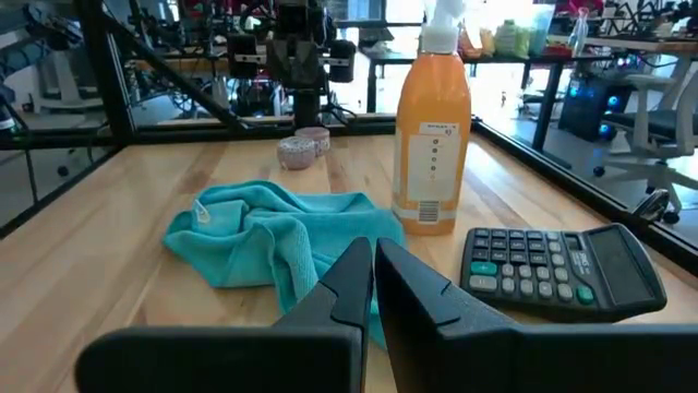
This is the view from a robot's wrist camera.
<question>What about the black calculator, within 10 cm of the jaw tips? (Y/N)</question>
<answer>N</answer>
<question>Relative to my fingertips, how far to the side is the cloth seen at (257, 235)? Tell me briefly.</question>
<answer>About 9.6 cm to the left.</answer>
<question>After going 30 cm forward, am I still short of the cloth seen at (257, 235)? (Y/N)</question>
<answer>N</answer>
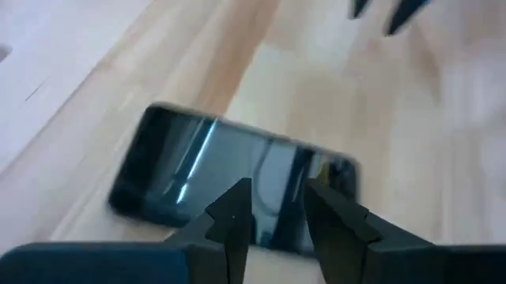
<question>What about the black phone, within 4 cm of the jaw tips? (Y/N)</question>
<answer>N</answer>
